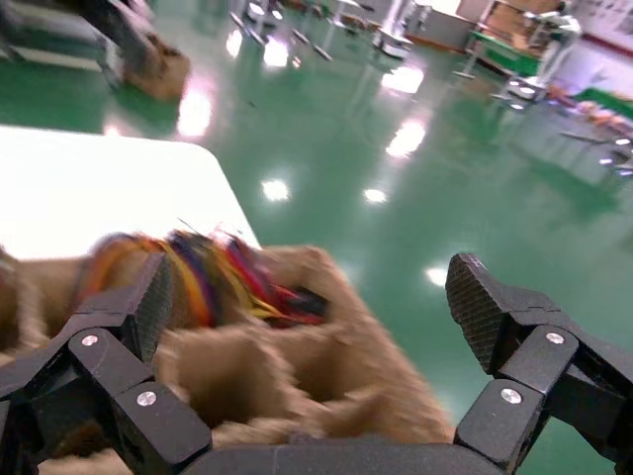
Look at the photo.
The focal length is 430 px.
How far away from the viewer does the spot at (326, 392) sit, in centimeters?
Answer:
42.6 centimeters.
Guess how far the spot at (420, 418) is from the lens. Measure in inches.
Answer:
13.8 inches.
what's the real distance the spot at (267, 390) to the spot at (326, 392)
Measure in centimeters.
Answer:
8.2 centimeters.
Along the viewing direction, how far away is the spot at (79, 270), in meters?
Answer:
0.351 meters.
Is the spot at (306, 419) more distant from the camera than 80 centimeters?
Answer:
No.
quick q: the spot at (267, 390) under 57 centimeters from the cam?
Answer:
Yes.
